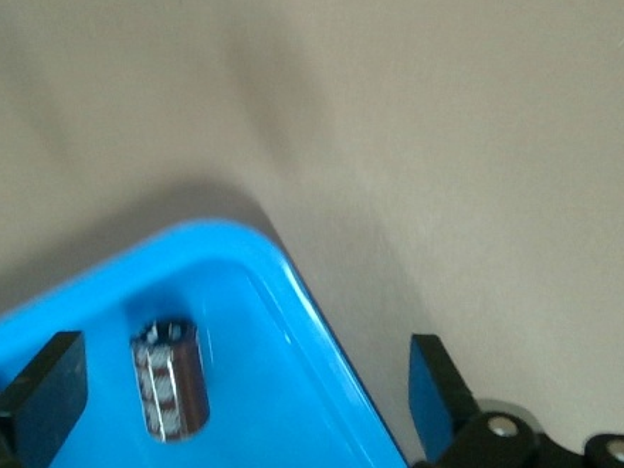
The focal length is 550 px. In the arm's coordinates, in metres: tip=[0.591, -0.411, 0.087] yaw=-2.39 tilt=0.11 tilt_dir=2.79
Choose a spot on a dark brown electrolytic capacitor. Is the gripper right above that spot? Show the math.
Dark brown electrolytic capacitor: at (166, 348)
Spot straight below the gripper: (249, 284)
Gap right in the image ≈ -0.036 m
Gap up in the image ≈ -0.030 m
Image right, in the arm's axes = (cos(yaw), sin(yaw)) = (cos(-2.39), sin(-2.39)) = (-0.731, -0.683)
Image up, in the arm's axes = (-sin(yaw), cos(yaw)) = (0.683, -0.731)
Move = gap right * image right + gap up * image up = -0.036 * (-0.731, -0.683) + (-0.030) * (0.683, -0.731) = (0.006, 0.047) m
Goal = tip + move = (0.591, -0.411) + (0.006, 0.047) = (0.597, -0.364) m
Distance to move = sqrt(0.006^2 + 0.047^2) = 0.047 m
Lined up (within 0.02 m)? 0.047 >= 0.02, so no
